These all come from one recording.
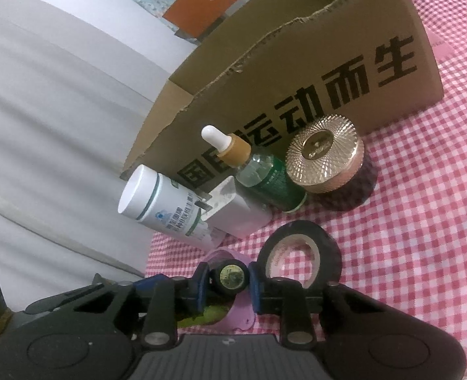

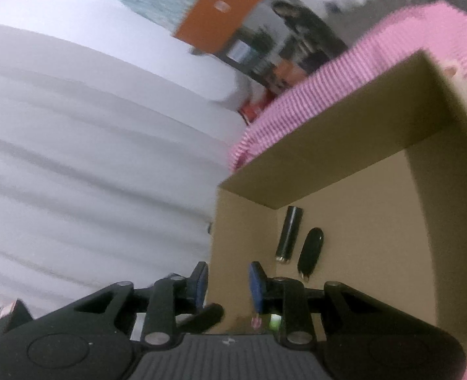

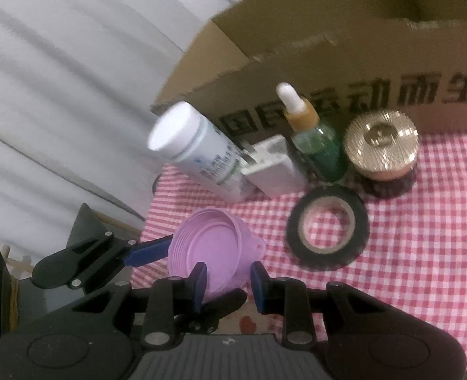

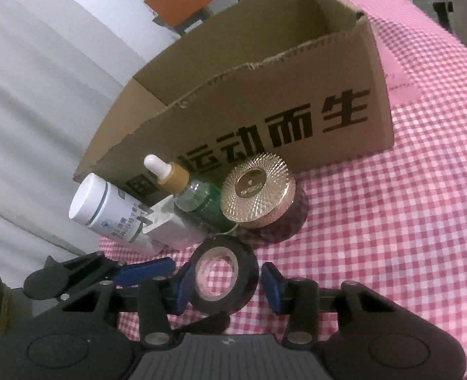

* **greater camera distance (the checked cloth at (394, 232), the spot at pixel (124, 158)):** spot at pixel (124, 158)
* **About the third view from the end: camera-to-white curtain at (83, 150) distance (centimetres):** 106.7
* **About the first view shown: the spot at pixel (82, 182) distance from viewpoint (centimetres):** 104.3
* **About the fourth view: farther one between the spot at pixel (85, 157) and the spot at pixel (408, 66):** spot at pixel (85, 157)
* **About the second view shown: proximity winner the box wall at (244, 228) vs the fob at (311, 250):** fob
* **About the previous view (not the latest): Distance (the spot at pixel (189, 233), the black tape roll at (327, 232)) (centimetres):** 10.7
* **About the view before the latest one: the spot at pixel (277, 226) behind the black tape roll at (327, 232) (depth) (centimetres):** 3.0
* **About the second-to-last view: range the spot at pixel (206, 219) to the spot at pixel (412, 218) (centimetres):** 15.3
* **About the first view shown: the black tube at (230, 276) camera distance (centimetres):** 12.0
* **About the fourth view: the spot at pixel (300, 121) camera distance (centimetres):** 15.3
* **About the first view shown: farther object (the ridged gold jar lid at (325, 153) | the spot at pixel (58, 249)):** spot at pixel (58, 249)
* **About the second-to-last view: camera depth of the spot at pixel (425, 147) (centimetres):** 15.4
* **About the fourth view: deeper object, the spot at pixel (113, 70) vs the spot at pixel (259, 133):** spot at pixel (113, 70)
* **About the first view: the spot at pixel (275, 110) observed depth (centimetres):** 16.5
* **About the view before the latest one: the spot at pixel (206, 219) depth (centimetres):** 17.7
